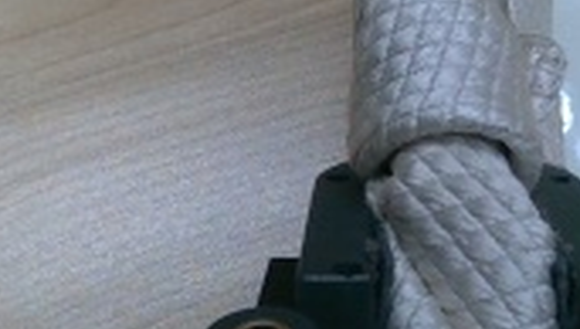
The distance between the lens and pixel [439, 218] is 3.3 in.
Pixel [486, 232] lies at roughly 3.2 in from the camera.
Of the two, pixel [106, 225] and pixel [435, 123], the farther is pixel [106, 225].
